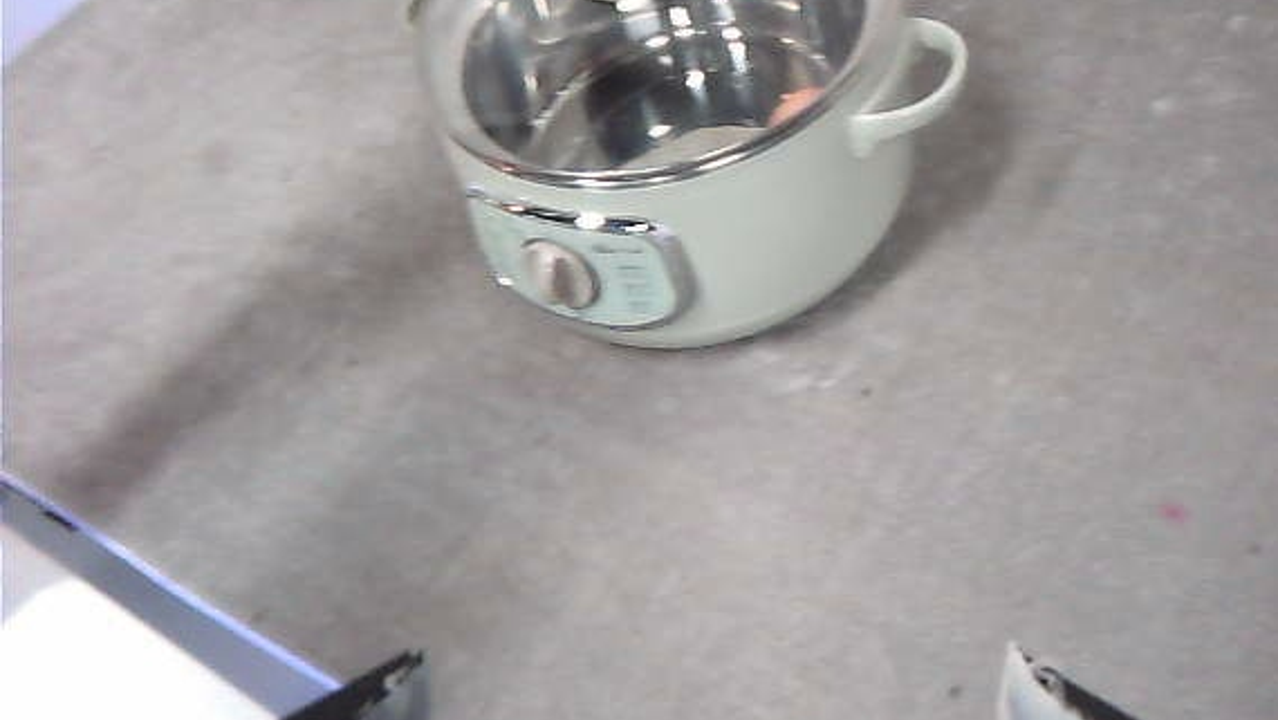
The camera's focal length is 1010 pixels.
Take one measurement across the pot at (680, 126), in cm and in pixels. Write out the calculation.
Actual size ≈ 22.7 cm
Edge pixels: (445, 148), (911, 148)
Size in pixels = 911 − 445 = 466 px
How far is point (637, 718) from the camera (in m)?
0.456
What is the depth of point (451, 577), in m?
0.508
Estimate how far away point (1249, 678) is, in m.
0.421
